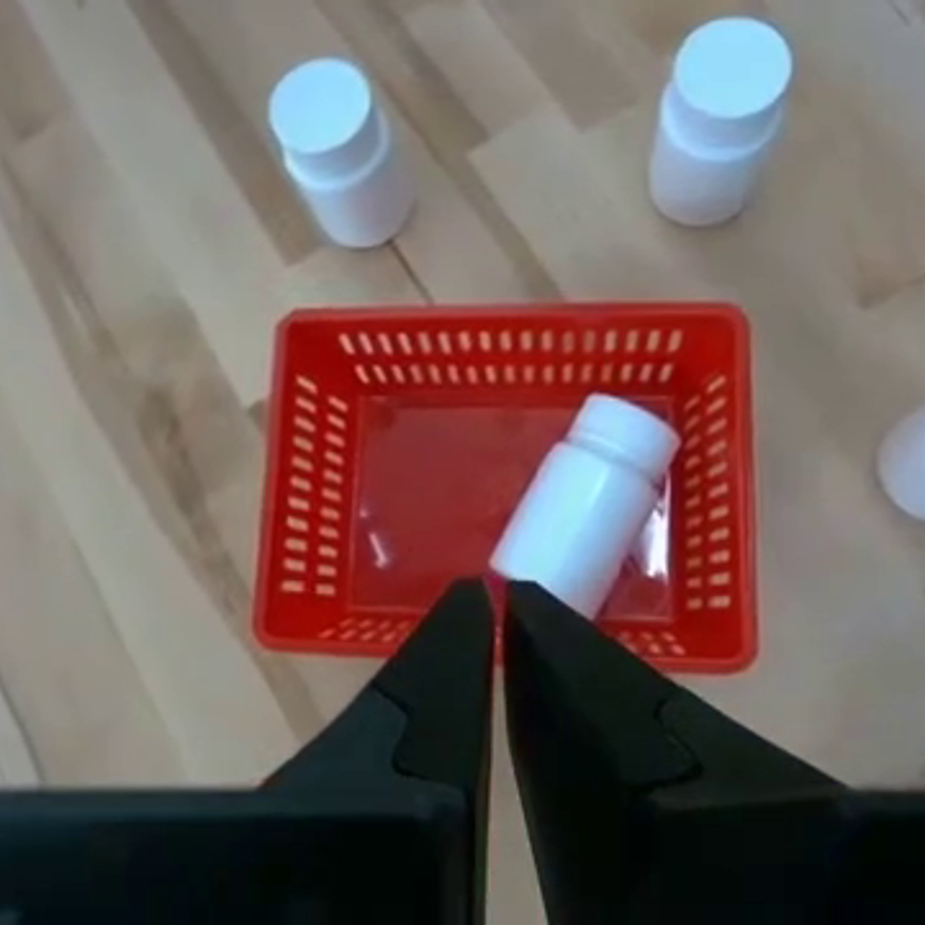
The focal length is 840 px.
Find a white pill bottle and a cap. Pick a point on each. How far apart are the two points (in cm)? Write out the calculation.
White pill bottle: pixel (594, 492), depth ~ 27.0 cm
Cap: pixel (731, 73), depth ~ 25.8 cm
Gap in the image plane ~ 13.7 cm
Depth gap = 27.0 - 25.8 = 1.2 cm
Straight-line distance = sqrt(gap in the image plane**2 + depth gap**2) = sqrt(13.7**2 + 1.2**2) = 13.8 cm
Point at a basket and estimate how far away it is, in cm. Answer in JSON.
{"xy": [427, 396], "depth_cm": 32.6}
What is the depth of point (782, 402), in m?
0.306
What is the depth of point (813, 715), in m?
0.286
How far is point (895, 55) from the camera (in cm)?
32.2
